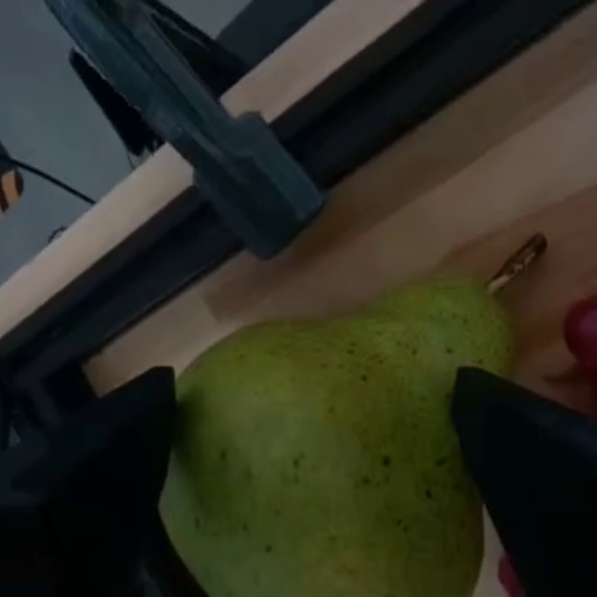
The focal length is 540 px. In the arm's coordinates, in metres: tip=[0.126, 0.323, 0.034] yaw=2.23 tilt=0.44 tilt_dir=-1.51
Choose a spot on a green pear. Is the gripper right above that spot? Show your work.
Green pear: pixel (327, 435)
Spot straight below the gripper: (327, 397)
Gap right in the image ≈ 0.005 m
Gap up in the image ≈ -0.002 m
Image right, in the arm's axes = (cos(yaw), sin(yaw)) = (cos(2.23), sin(2.23)) = (-0.612, 0.790)
Image up, in the arm's axes = (-sin(yaw), cos(yaw)) = (-0.790, -0.612)
Move = gap right × image right + gap up × image up = 0.005 × (-0.612, 0.790) + (-0.002) × (-0.790, -0.612) = (-0.001, 0.005) m
Target = tip + move = (0.126, 0.323) + (-0.001, 0.005) = (0.125, 0.328) m
Length of the move = √((-0.001)² + 0.005²) = 0.005 m
Lined up (within 0.02 m)? 0.005 < 0.02, so yes
